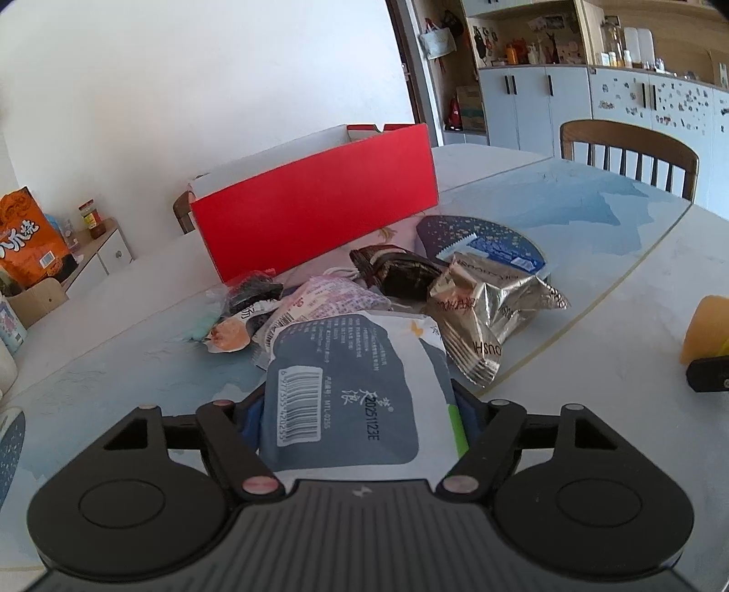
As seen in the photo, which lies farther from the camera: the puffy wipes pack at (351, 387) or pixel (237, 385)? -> Pixel (237, 385).
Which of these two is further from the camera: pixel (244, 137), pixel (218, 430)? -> Pixel (244, 137).
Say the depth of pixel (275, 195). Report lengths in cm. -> Around 31.4 cm.
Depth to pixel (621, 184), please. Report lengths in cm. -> Around 37.7 cm.
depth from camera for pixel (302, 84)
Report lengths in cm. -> Around 109.0 cm.
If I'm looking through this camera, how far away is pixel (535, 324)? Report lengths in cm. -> Around 21.2 cm.
